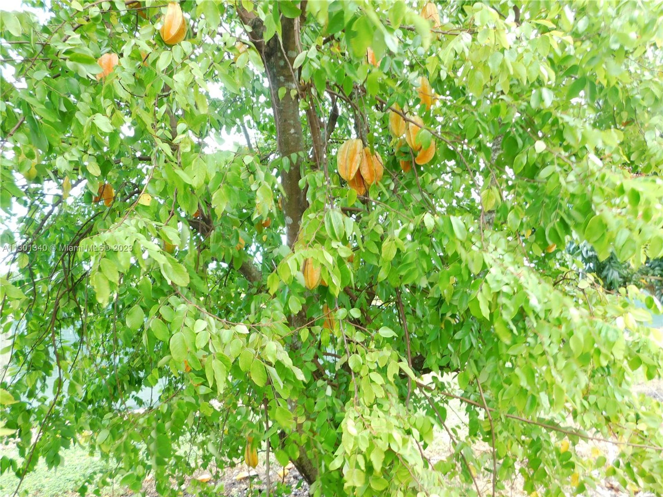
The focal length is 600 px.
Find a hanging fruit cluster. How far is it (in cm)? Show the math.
Location: (410, 136)
Edge pixels: (396, 103), (420, 165)
Apparent size = √((420 - 396)² + (165 - 103)²) = 66 px
Physical size ≈ 16.8 cm
Depth = focal length × physical size / apparent size = 600 × 16.8 / 66 = 152.7 cm
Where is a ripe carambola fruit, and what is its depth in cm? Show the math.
Location: (349, 158)
Edge pixels: (344, 179), (355, 138)
Apparent size = √((355 - 344)² + (179 - 138)²) = 42 px
Physical size ≈ 10.6 cm
Depth = focal length × physical size / apparent size = 600 × 10.6 / 42 = 151.4 cm
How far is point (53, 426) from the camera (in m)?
1.57
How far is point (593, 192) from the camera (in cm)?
114.6
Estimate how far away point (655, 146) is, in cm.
139.2
